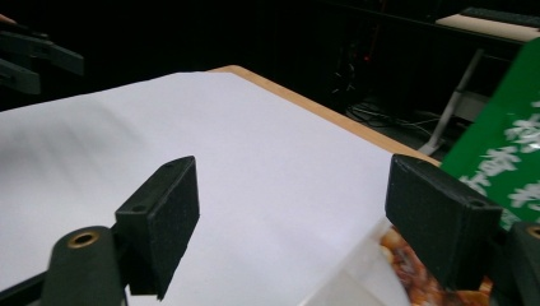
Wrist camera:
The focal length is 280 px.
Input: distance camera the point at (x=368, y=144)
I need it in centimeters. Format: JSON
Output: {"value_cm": 47.7}
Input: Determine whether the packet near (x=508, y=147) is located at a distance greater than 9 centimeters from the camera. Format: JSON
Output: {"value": true}
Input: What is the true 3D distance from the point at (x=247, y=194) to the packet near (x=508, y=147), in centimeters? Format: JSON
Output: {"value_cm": 26.6}
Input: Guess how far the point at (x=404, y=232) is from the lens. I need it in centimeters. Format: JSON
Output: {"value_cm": 9.0}
